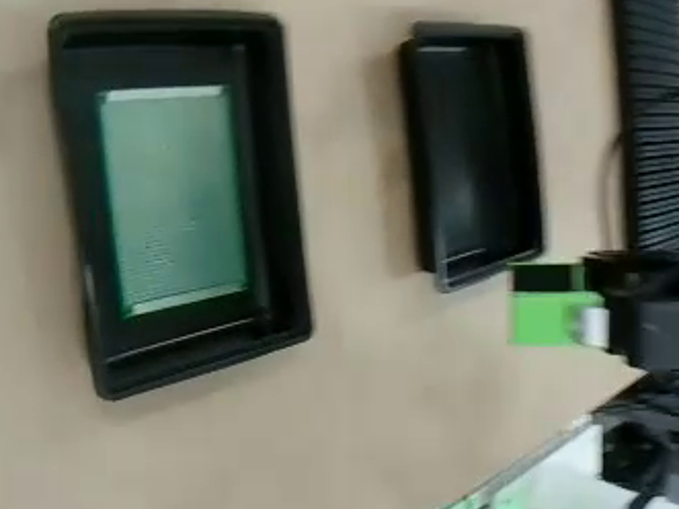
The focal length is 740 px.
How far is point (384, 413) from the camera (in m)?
0.57
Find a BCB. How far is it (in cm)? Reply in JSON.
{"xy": [171, 198], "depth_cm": 40.0}
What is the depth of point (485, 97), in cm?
58.0
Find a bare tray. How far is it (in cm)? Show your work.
Location: (470, 154)
Edge pixels: (459, 23), (485, 278)
Span in the image = sqrt((485 - 459)^2 + (278 - 23)^2) = 256 px
Actual span: about 19.7 cm
Depth = focal length * actual span / span in the image = 740 * 19.7 / 256 = 56.9 cm
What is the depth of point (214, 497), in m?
0.45
